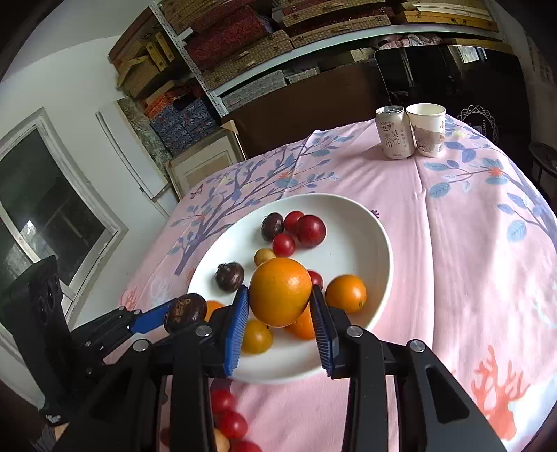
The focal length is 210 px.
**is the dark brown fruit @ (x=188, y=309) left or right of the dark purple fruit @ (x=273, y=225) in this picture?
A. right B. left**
B.

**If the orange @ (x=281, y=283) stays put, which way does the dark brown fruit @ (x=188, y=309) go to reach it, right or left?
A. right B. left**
A.

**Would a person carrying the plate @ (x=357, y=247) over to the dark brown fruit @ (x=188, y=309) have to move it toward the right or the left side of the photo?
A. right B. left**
B.

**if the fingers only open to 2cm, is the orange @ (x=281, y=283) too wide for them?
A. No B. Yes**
B.

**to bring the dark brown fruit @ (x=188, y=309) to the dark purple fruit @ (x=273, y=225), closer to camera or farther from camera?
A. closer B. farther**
B.

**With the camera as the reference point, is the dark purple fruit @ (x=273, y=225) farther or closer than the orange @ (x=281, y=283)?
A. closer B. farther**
B.

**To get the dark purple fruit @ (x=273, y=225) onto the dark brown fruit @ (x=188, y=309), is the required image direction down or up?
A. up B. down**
B.

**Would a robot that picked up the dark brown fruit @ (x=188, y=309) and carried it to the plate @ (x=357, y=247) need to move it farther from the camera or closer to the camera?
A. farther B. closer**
A.

